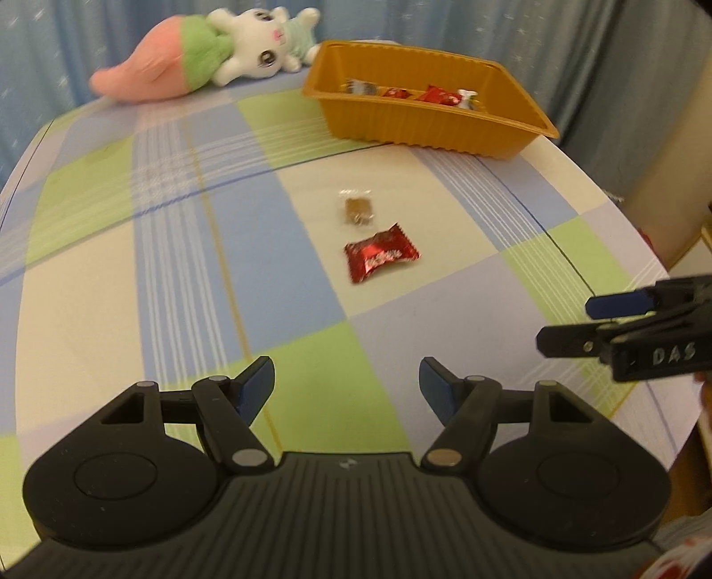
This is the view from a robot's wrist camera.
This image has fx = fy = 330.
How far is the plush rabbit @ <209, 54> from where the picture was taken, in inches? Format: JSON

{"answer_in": 14.0}

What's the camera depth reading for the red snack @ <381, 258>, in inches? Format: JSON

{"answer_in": 9.5}

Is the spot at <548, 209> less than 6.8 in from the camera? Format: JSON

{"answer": false}

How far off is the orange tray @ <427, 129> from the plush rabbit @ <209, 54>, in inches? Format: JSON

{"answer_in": 12.7}

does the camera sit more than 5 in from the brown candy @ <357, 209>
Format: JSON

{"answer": true}

